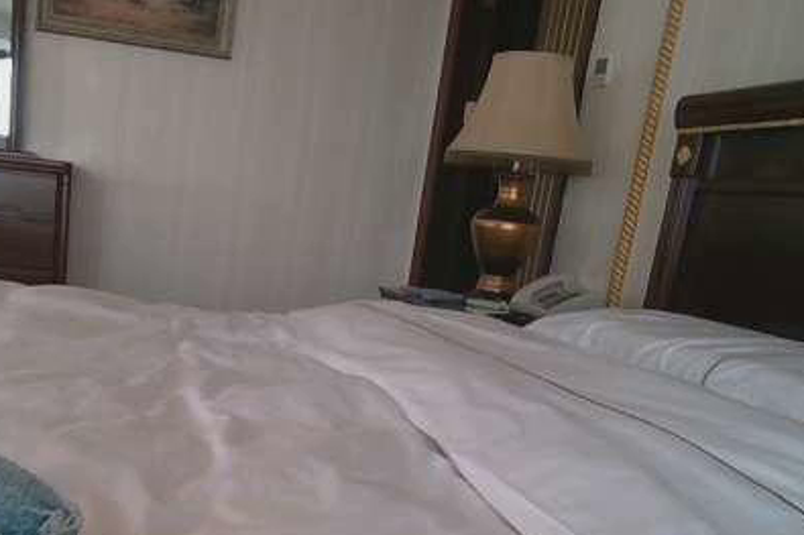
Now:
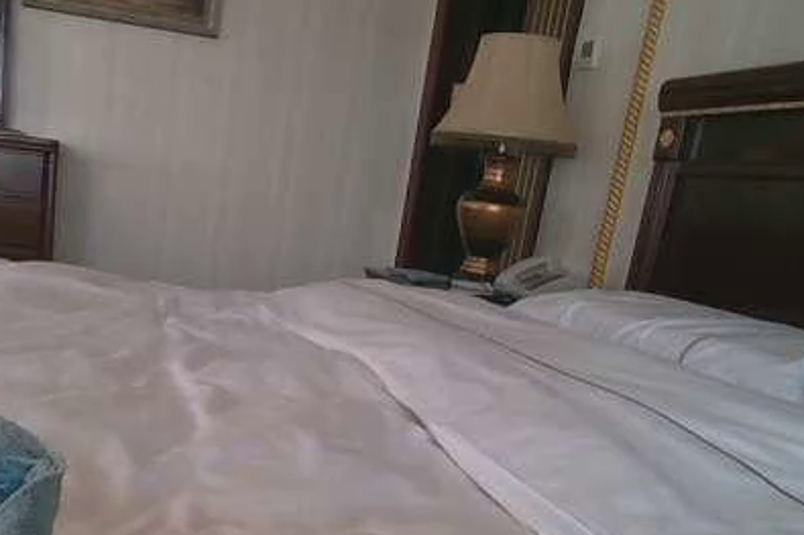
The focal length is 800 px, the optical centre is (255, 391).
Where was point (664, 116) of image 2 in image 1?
[680, 133]
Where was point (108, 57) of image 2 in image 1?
[121, 80]
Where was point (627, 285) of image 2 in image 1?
[646, 303]
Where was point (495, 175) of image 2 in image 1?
[510, 193]
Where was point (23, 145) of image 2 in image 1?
[37, 167]
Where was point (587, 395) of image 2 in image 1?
[612, 423]
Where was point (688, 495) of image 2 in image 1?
[723, 530]
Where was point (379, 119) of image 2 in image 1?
[391, 137]
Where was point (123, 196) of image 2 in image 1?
[136, 216]
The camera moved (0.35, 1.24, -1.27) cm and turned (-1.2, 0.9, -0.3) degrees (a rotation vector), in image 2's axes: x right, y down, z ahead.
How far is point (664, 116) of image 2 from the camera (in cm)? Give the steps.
Same point in image 1: (680, 133)
Lens distortion: small
Corrected for the turn = (680, 133) rotated by (1.2, -0.9, 0.3) degrees = (668, 119)
Parallax in x = 668 − 664 = 4 px, too small to triangulate
Estimated depth ≈ 190.2 cm
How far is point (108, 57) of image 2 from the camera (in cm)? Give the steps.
Same point in image 1: (121, 80)
Lens distortion: small
Corrected for the turn = (121, 80) rotated by (1.2, -0.9, 0.3) degrees = (109, 59)
Parallax in y = 59 − 57 = 2 px, too small to triangulate
Estimated depth ≈ 322.9 cm
